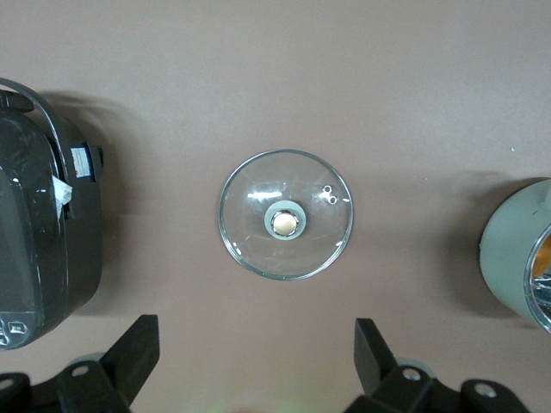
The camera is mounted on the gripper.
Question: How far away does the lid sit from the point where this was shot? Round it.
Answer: 21 inches.

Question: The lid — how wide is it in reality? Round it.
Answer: 9 inches.

